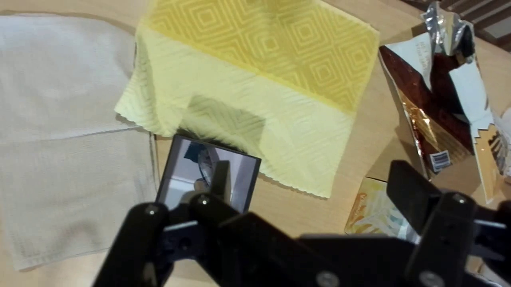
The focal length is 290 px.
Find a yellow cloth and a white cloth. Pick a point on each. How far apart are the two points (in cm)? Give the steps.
Yellow cloth: at (254, 66), depth ≈ 49.5 cm
White cloth: at (78, 174), depth ≈ 44.0 cm
Gap across the image ≈ 31.8 cm
Depth gap = 49.5 - 44.0 = 5.5 cm
Total distance = √(gap across the image² + depth gap²) = √(31.8² + 5.5²) = 32.3 cm
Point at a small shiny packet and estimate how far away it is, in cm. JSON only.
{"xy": [430, 62], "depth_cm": 54.7}
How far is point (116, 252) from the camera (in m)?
0.09
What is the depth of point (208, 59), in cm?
47.8
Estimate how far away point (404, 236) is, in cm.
42.9
